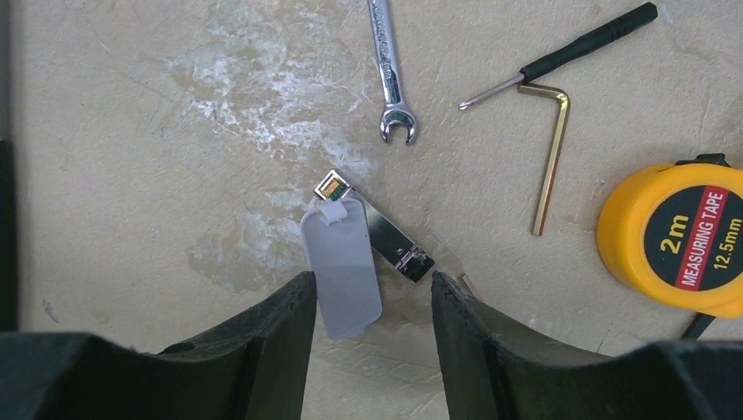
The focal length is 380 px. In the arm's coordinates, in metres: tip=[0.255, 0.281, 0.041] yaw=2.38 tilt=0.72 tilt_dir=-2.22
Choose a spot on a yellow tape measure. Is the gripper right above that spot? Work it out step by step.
Yellow tape measure: pixel (669, 234)
Spot straight below the gripper: (376, 275)
Error right in the picture: about 0.110 m
Error up in the picture: about 0.019 m
Picture right, in the arm's axes = (cos(yaw), sin(yaw)) = (cos(2.38), sin(2.38)) = (-0.724, 0.690)
Picture up, in the arm's axes = (-sin(yaw), cos(yaw)) = (-0.690, -0.724)
Move = error right * picture right + error up * picture up = 0.110 * (-0.724, 0.690) + 0.019 * (-0.690, -0.724) = (-0.093, 0.062) m
New position = tip + move = (0.255, 0.281) + (-0.093, 0.062) = (0.162, 0.343) m
Length of the move = sqrt((-0.093)^2 + 0.062^2) = 0.112 m
Lined up (within 0.02 m)? 0.112 >= 0.02, so no
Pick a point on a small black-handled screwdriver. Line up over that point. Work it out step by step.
Small black-handled screwdriver: pixel (627, 21)
Spot straight below the gripper: (376, 275)
Error right in the picture: about 0.096 m
Error up in the picture: about 0.100 m
Picture right, in the arm's axes = (cos(yaw), sin(yaw)) = (cos(2.38), sin(2.38)) = (-0.724, 0.690)
Picture up, in the arm's axes = (-sin(yaw), cos(yaw)) = (-0.690, -0.724)
Move = error right * picture right + error up * picture up = 0.096 * (-0.724, 0.690) + 0.100 * (-0.690, -0.724) = (-0.139, -0.006) m
New position = tip + move = (0.255, 0.281) + (-0.139, -0.006) = (0.116, 0.275) m
Length of the move = sqrt((-0.139)^2 + (-0.006)^2) = 0.139 m
Lined up to begin with (within 0.02 m)? 0.139 >= 0.02, so no
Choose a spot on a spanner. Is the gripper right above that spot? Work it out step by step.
Spanner: pixel (395, 114)
Spot straight below the gripper: (376, 275)
Error right in the picture: about 0.007 m
Error up in the picture: about 0.067 m
Picture right, in the arm's axes = (cos(yaw), sin(yaw)) = (cos(2.38), sin(2.38)) = (-0.724, 0.690)
Picture up, in the arm's axes = (-sin(yaw), cos(yaw)) = (-0.690, -0.724)
Move = error right * picture right + error up * picture up = 0.007 * (-0.724, 0.690) + 0.067 * (-0.690, -0.724) = (-0.051, -0.044) m
New position = tip + move = (0.255, 0.281) + (-0.051, -0.044) = (0.204, 0.237) m
Length of the move = sqrt((-0.051)^2 + (-0.044)^2) = 0.067 m
Lined up (within 0.02 m)? 0.067 >= 0.02, so no
